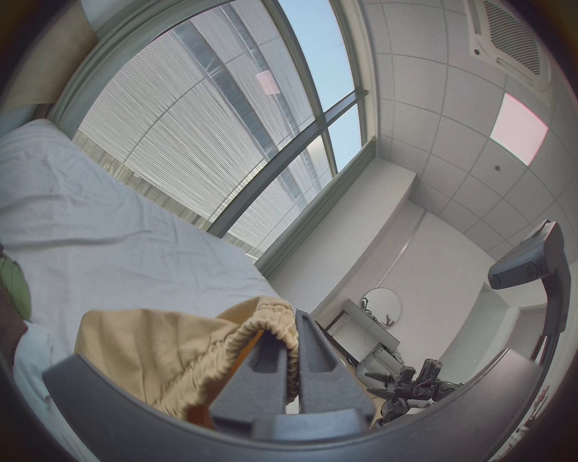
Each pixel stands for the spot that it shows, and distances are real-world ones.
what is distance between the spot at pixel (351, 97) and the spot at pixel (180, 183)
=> 7.2 feet
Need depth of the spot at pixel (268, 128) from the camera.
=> 4.1 feet
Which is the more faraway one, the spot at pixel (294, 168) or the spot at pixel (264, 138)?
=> the spot at pixel (294, 168)
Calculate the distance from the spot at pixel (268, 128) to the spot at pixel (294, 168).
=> 1.8 feet
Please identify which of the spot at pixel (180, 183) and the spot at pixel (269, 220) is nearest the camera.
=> the spot at pixel (180, 183)
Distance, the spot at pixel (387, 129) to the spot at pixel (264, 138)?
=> 6.1 feet
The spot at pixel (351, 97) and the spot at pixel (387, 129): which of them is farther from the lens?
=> the spot at pixel (387, 129)
